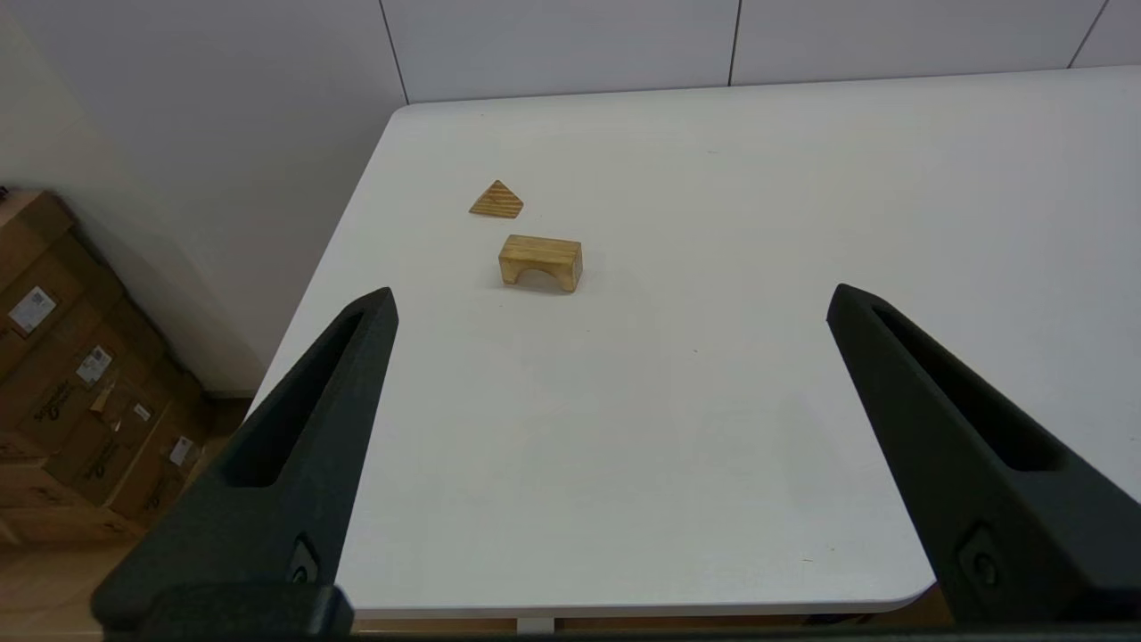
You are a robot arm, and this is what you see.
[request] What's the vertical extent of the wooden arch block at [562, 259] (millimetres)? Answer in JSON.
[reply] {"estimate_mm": 33}
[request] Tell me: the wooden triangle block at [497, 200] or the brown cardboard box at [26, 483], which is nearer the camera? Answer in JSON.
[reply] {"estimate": "wooden triangle block"}
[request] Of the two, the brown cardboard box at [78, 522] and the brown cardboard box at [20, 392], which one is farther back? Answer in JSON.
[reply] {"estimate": "brown cardboard box at [78, 522]"}
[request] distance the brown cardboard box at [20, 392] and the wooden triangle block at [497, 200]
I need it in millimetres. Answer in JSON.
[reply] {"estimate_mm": 857}
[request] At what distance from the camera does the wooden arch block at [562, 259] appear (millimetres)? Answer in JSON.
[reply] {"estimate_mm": 445}
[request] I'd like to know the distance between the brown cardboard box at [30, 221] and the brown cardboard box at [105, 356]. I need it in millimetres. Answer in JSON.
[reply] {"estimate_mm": 257}
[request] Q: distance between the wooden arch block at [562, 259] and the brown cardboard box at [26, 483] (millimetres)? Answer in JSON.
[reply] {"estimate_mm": 1070}
